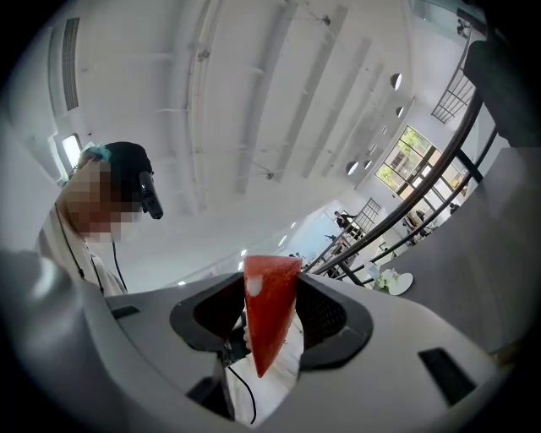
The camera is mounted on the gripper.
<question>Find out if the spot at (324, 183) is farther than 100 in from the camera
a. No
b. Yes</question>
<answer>b</answer>
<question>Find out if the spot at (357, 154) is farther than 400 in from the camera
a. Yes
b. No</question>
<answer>b</answer>
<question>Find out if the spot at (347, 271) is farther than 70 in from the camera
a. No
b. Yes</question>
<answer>a</answer>
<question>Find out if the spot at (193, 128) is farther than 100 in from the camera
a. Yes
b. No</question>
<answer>b</answer>
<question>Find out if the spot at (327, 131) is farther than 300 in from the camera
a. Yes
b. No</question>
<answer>b</answer>
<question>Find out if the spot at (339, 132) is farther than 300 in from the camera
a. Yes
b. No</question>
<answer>b</answer>
